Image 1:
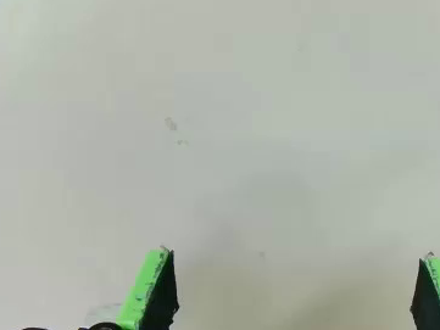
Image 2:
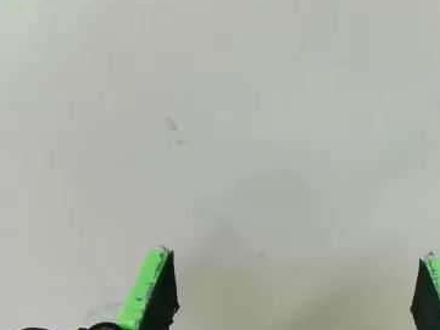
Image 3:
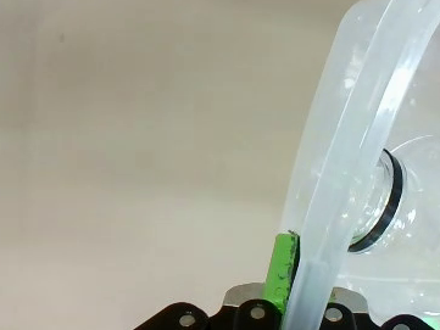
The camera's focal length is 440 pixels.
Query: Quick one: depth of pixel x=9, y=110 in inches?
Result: 12.4
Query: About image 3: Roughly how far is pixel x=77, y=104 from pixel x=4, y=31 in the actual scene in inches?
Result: 3.1
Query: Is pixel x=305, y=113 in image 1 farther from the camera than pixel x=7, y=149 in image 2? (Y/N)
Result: N
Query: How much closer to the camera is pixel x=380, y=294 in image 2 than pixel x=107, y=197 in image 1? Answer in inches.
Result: 1.8
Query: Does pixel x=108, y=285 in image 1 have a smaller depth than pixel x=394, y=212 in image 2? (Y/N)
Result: N
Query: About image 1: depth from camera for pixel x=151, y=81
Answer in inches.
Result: 10.4
